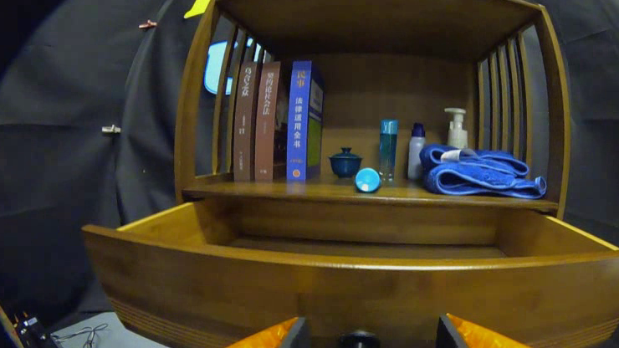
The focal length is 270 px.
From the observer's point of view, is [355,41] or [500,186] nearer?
[500,186]

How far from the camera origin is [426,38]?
50.3cm

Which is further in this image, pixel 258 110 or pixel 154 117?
pixel 154 117

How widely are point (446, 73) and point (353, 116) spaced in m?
0.276

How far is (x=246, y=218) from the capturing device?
0.477 m

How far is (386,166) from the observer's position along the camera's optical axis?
1.837ft

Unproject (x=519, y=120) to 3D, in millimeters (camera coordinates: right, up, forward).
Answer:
(359, 128, 376)

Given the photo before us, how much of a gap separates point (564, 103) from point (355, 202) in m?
0.326

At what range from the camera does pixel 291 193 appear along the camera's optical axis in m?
0.344

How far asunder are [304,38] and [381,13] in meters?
0.198

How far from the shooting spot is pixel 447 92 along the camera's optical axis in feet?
1.969

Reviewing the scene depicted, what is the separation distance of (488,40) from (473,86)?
177 mm

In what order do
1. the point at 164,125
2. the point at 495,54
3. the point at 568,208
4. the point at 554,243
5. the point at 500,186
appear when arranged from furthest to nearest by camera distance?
the point at 164,125 > the point at 568,208 > the point at 495,54 > the point at 500,186 > the point at 554,243

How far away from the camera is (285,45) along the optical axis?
61.0cm

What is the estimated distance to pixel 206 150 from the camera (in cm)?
105.9

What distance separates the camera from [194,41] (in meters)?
0.356

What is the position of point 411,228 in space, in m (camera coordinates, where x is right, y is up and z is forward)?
(0.163, -0.100, 0.409)

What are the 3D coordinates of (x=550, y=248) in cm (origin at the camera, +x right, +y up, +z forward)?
(28.0, -9.2, 21.8)

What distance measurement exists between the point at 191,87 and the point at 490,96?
0.582 metres

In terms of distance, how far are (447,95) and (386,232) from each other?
44.3cm

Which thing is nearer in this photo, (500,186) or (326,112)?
(500,186)

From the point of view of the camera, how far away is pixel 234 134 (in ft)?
1.670

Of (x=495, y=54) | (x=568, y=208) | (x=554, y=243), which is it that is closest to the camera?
(x=554, y=243)
